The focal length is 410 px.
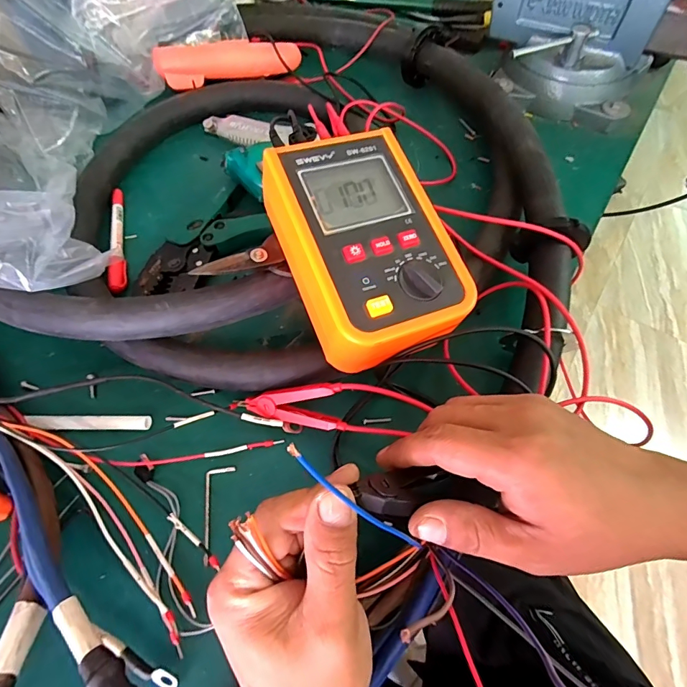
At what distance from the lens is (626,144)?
1.532ft

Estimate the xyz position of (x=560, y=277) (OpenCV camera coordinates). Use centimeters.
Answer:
(17.4, -5.3, 32.9)

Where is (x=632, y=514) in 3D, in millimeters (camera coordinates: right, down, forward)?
(125, 74, 177)

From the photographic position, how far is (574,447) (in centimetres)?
18.4

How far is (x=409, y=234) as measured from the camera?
27.1cm

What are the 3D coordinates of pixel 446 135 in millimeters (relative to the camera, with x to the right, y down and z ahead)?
(124, -250, 493)

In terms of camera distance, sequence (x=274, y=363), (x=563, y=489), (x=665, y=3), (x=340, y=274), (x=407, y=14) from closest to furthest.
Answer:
1. (x=563, y=489)
2. (x=340, y=274)
3. (x=274, y=363)
4. (x=665, y=3)
5. (x=407, y=14)

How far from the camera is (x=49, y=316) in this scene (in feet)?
0.99

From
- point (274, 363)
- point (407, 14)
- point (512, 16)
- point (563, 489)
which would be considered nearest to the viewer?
point (563, 489)

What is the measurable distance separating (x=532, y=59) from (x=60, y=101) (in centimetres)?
52.9

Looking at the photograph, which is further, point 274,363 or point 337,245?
point 274,363

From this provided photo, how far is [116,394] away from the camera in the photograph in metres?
0.34

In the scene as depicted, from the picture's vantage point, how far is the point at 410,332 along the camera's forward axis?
25.3 centimetres

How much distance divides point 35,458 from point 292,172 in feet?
0.89

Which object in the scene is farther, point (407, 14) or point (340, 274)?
point (407, 14)

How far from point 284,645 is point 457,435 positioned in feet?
0.38

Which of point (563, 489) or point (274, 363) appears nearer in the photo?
point (563, 489)

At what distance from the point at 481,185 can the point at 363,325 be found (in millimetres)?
286

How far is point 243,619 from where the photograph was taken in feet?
0.57

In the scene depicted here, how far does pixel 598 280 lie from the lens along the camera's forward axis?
1.36 metres

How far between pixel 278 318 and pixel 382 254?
13.9cm

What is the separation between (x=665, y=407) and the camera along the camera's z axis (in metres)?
1.19

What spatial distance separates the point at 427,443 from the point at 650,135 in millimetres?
2185
